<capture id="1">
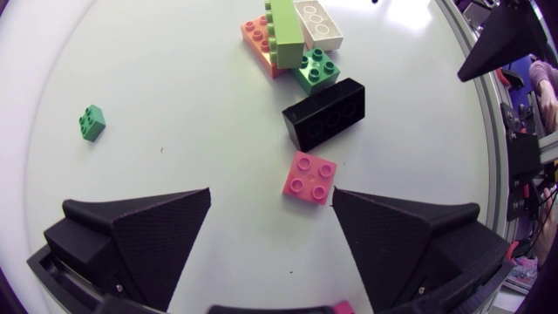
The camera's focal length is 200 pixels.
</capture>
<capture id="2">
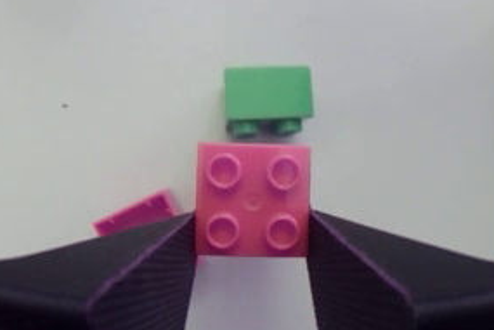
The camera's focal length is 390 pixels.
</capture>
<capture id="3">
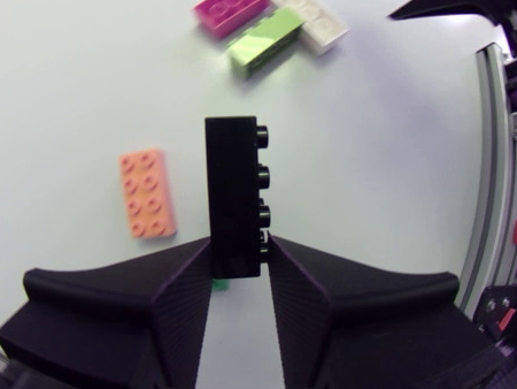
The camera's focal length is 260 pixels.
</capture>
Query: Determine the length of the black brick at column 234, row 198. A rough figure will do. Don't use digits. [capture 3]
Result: seven centimetres
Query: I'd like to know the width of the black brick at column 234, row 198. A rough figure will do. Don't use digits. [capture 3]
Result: two centimetres
